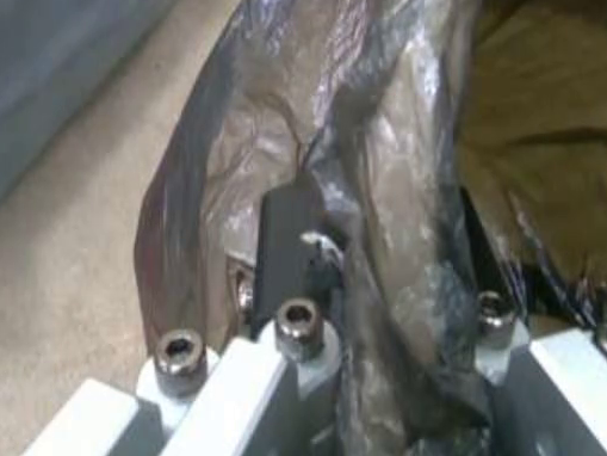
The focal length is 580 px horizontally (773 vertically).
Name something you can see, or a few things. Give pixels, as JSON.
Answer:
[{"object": "round trash bin", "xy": [377, 63]}]

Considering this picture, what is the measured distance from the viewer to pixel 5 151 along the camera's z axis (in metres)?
0.585

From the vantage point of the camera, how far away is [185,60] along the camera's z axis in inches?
29.62

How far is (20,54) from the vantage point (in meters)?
0.497

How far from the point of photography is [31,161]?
2.085 ft

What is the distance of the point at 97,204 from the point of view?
0.607m

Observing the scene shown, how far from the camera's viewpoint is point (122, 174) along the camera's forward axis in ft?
2.072

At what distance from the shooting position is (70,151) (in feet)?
2.130
